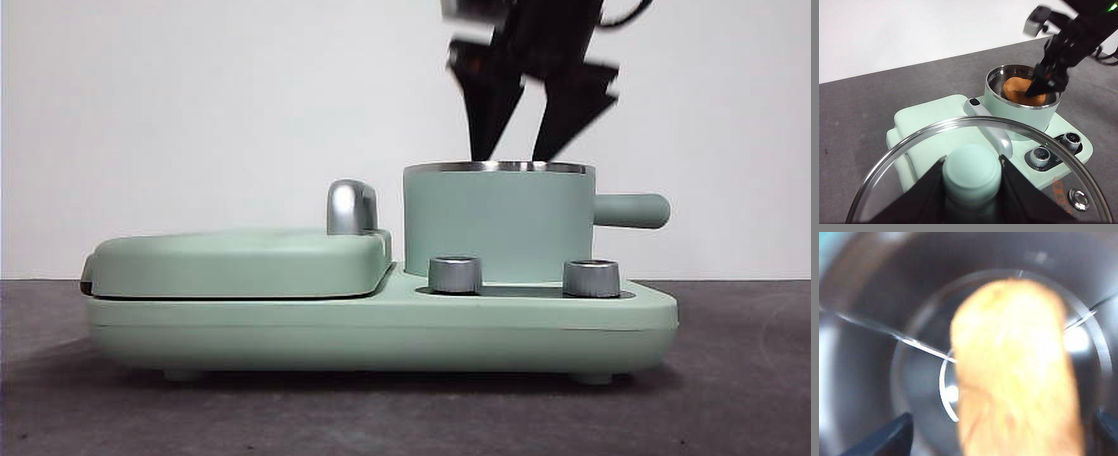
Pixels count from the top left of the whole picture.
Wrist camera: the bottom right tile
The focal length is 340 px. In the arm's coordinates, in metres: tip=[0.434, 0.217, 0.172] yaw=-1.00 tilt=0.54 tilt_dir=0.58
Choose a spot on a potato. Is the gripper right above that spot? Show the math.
Potato: pixel (1015, 388)
Where the gripper would land: (1004, 423)
Offset right in the image ≈ 0.004 m
Offset up in the image ≈ 0.013 m
Image right, in the arm's axes = (cos(yaw), sin(yaw)) = (cos(-1.00), sin(-1.00)) = (0.540, -0.841)
Image up, in the arm's axes = (-sin(yaw), cos(yaw)) = (0.841, 0.540)
Move = offset right × image right + offset up × image up = 0.004 × (0.540, -0.841) + 0.013 × (0.841, 0.540) = (0.013, 0.004) m
Target = tip + move = (0.434, 0.217) + (0.013, 0.004) = (0.447, 0.221) m
Length of the move = √(0.013² + 0.004²) = 0.014 m
Lined up (within 0.02 m)? 0.014 < 0.02, so yes
